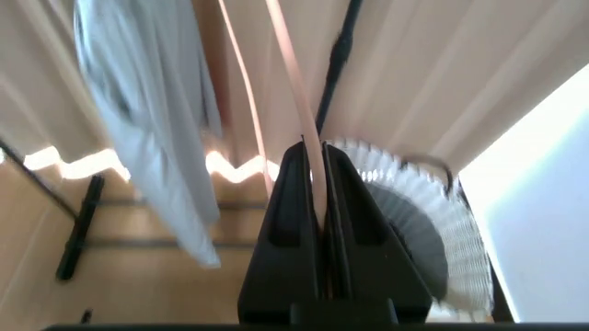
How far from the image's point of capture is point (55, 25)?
2.312 ft

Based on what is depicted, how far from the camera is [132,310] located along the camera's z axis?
36.67 inches

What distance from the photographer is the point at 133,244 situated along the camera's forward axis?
40.13 inches

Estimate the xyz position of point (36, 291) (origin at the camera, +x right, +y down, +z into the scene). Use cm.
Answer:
(-79.1, 39.2, 91.7)

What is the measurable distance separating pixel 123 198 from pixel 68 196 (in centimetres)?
18.8

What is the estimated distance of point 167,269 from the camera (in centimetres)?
100.1

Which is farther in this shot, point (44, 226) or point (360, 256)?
point (44, 226)

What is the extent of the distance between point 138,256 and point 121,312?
0.172 m

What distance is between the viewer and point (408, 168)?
2.715 feet

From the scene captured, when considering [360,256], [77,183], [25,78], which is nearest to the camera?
[360,256]

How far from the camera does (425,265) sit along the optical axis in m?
0.879

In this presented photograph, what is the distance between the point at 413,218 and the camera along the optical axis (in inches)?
35.21

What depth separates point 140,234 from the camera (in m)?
1.037

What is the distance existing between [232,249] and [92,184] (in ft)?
1.854

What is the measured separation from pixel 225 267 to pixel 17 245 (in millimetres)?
671

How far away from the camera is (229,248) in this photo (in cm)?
106.8

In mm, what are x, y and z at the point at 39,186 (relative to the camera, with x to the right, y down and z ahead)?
(-885, 73, 1037)

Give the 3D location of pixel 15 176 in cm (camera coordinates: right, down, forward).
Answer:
(-98.3, 4.1, 105.3)

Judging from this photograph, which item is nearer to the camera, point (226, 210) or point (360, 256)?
point (360, 256)

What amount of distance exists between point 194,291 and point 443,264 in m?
0.770

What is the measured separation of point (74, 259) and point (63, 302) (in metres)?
0.128

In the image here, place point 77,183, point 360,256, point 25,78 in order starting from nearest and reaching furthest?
point 360,256 < point 25,78 < point 77,183
